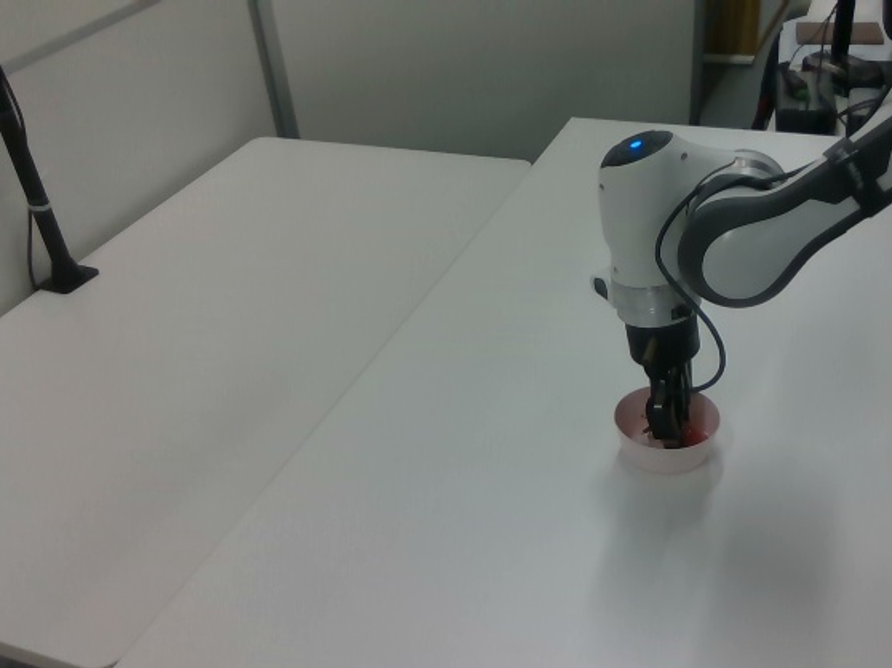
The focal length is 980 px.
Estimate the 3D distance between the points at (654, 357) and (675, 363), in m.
0.02
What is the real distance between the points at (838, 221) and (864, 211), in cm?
2.1
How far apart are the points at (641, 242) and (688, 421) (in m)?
0.27
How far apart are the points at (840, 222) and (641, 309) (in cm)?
21.9
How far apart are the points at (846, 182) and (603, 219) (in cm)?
23.4
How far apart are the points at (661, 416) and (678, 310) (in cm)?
11.4
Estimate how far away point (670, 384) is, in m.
1.01
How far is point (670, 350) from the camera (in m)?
0.99
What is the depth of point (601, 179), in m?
0.91
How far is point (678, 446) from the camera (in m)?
1.07
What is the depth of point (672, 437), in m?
1.03
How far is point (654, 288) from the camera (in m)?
0.94
